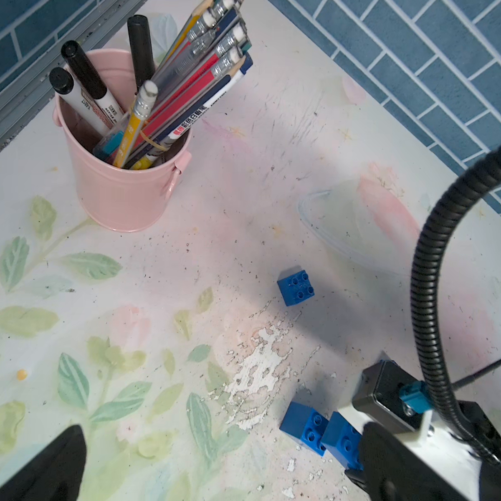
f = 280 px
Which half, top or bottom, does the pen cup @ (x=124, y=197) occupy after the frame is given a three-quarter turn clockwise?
bottom
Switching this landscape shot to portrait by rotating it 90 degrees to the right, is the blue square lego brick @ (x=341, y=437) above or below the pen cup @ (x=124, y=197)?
below
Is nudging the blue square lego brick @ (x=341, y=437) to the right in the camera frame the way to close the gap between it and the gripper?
no
